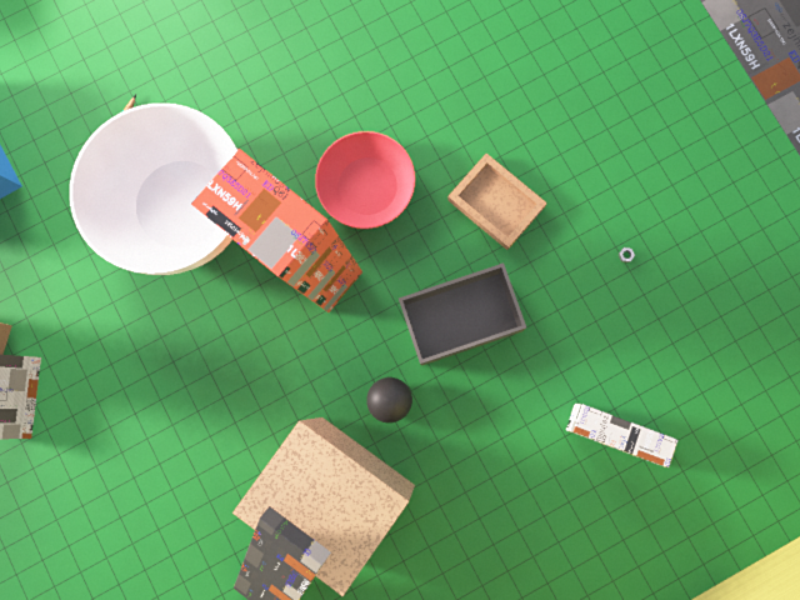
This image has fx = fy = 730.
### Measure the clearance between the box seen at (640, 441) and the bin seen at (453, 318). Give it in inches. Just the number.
3.4

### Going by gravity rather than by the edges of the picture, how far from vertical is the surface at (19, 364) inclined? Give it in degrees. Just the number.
27

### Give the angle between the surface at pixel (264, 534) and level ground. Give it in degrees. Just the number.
56

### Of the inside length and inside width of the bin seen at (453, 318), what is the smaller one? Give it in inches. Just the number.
2.3

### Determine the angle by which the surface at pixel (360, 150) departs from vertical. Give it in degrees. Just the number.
50

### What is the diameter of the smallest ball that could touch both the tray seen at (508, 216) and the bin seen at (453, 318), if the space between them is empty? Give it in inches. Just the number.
0.9

